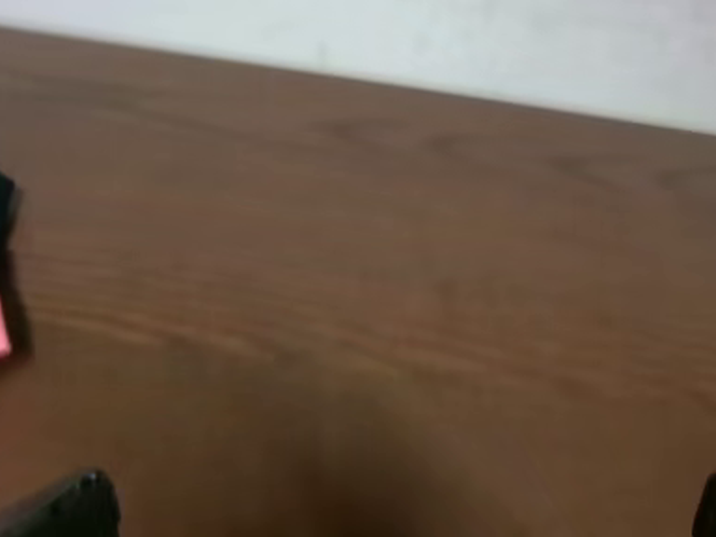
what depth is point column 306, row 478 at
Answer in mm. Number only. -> 284
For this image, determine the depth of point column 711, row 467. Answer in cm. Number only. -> 30.7
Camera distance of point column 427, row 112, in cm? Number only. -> 55.3
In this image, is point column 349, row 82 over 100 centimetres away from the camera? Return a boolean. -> false
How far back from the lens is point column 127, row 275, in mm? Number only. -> 369
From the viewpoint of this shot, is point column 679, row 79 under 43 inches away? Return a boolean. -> true
